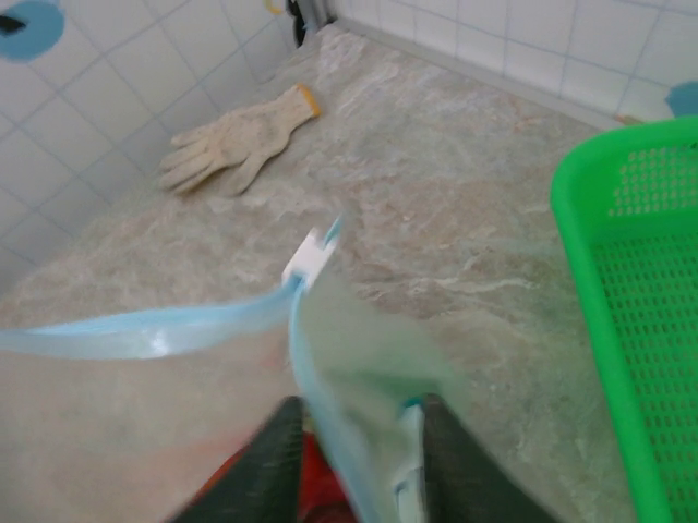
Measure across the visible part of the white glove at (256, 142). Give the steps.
True span ~ 23.3 cm
Opposite edges: (160, 185), (319, 115)
Span in the image = sqrt((319 - 160)**2 + (185 - 115)**2) = 174 px
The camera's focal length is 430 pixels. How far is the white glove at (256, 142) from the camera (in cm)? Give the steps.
Distance from the camera = focal length * true span / span in the image = 430 * 23.3 / 174 = 57.6 cm
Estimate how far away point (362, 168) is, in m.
0.508
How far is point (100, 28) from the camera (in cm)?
51.9
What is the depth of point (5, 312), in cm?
53.5
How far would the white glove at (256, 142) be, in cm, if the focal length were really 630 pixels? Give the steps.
Distance from the camera = focal length * true span / span in the image = 630 * 23.3 / 174 = 84.4 cm
